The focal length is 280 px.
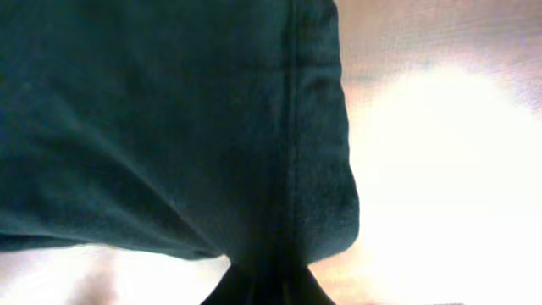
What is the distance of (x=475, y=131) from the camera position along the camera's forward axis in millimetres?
259

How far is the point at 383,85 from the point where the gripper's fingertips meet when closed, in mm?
212

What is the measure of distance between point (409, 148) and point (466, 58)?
0.091m

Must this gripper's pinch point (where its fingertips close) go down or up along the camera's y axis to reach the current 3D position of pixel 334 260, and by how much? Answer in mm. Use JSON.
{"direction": "down", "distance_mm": 102}

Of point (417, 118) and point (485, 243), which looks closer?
point (417, 118)

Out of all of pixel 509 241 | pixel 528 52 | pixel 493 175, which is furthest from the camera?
pixel 509 241

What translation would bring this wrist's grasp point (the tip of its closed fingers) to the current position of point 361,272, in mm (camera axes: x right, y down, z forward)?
(118, 118, 251)

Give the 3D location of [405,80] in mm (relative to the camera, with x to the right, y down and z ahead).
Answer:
(124, -64, 248)

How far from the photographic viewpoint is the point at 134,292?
1.364ft

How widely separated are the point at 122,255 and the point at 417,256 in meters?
0.389

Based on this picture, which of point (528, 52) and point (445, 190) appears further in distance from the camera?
point (445, 190)

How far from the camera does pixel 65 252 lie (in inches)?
15.69

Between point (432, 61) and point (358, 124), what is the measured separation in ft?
0.268

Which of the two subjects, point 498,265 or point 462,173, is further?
point 498,265

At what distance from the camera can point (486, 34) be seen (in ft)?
0.741

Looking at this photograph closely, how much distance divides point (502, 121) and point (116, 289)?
537 mm

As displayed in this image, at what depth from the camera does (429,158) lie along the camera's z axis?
0.275 meters

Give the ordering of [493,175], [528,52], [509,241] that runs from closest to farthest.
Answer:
[528,52] < [493,175] < [509,241]

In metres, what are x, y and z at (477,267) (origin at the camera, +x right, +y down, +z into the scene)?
(0.247, 0.137, 0.322)

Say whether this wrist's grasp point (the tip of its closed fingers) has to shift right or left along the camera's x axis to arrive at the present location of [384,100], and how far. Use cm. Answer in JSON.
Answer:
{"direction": "right", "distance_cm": 10.9}

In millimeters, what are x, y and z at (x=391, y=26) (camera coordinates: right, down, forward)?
(105, -106, 232)

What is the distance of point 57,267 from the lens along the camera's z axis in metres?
0.413

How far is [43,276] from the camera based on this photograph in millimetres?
427

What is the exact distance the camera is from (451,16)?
22.4cm

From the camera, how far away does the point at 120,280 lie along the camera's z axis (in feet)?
1.337

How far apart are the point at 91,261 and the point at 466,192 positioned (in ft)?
1.624

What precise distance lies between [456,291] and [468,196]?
14.3cm
